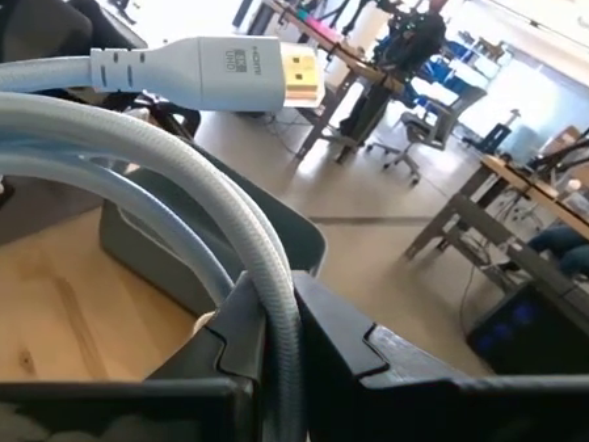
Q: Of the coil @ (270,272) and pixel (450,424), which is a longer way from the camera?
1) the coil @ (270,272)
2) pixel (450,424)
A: 1)
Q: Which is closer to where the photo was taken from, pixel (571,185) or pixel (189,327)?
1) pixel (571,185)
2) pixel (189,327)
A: 2)
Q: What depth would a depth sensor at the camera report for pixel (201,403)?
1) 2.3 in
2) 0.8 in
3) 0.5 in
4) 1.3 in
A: 4)
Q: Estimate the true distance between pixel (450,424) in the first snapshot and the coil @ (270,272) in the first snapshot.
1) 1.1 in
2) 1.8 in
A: 2)
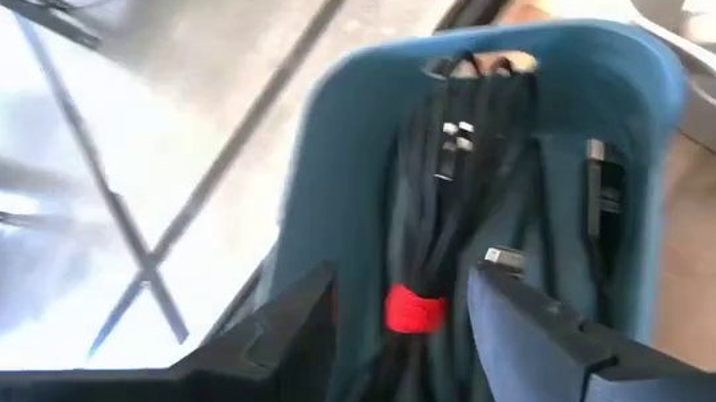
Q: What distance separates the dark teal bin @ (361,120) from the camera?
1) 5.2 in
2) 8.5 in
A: 2)
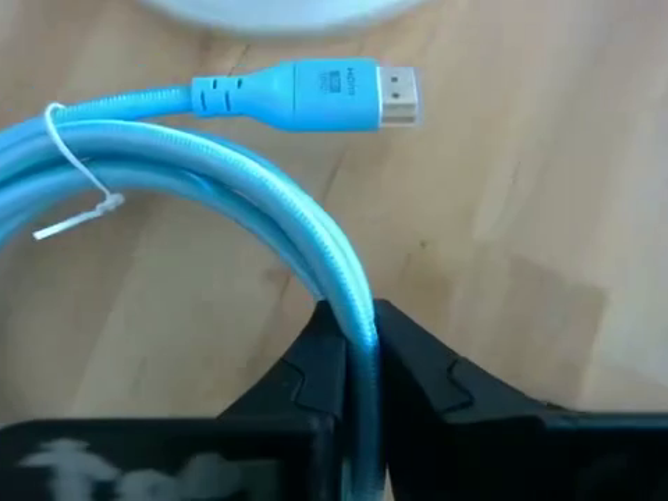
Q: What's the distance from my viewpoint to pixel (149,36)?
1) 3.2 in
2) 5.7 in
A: 2)
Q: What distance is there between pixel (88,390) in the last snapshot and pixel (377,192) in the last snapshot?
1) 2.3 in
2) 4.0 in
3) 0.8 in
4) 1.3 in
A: 2)
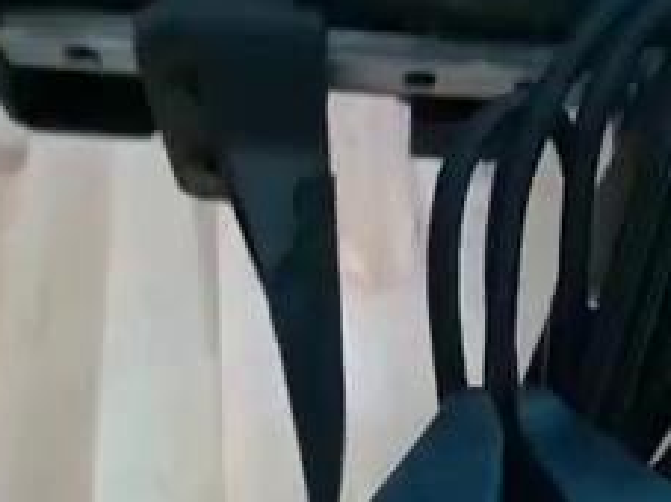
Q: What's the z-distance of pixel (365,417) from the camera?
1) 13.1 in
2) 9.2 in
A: 1)
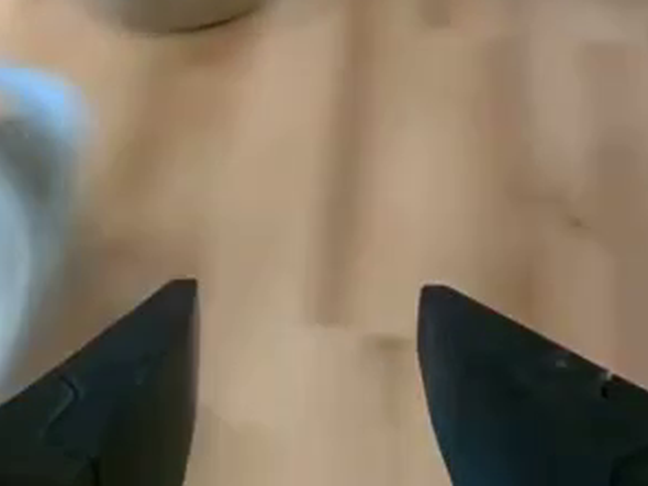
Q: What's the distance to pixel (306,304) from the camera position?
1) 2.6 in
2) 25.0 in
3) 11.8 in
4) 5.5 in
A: 3)
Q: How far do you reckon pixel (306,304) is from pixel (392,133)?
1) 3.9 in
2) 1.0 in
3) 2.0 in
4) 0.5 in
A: 1)
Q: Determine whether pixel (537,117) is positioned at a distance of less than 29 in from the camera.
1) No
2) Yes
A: 2)
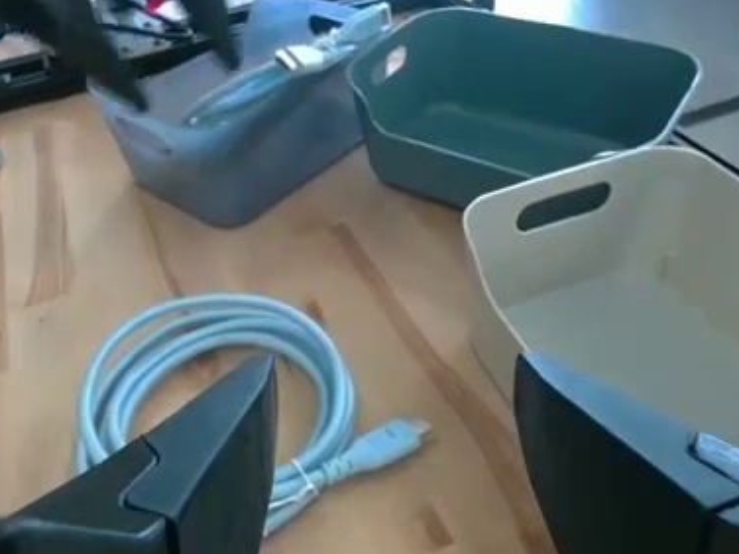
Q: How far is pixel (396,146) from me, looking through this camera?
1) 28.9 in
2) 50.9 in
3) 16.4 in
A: 3)
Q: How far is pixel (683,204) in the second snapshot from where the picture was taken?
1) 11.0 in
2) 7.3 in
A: 2)
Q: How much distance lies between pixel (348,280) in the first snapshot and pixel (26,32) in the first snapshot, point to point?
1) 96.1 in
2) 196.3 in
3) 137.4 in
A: 1)
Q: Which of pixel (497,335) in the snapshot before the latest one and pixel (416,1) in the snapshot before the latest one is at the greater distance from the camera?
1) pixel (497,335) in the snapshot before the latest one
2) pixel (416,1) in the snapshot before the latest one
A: 2)
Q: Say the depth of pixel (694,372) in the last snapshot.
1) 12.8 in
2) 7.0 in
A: 1)
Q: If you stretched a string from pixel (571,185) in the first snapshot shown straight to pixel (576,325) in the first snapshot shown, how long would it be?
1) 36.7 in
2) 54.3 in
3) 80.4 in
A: 1)
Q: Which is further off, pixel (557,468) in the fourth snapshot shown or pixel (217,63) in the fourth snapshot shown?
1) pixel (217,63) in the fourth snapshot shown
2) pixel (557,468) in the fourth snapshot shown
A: 1)
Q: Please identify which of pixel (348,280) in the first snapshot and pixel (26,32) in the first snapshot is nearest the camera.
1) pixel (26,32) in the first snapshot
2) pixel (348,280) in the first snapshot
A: 1)
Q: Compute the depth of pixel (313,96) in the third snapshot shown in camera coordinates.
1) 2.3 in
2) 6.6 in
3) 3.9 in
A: 3)
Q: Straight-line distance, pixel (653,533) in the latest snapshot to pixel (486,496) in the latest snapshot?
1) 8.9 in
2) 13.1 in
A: 1)
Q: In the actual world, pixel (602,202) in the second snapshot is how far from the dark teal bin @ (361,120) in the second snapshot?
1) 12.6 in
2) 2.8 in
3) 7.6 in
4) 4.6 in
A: 4)
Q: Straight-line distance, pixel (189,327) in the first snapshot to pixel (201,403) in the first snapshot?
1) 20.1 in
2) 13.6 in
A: 2)
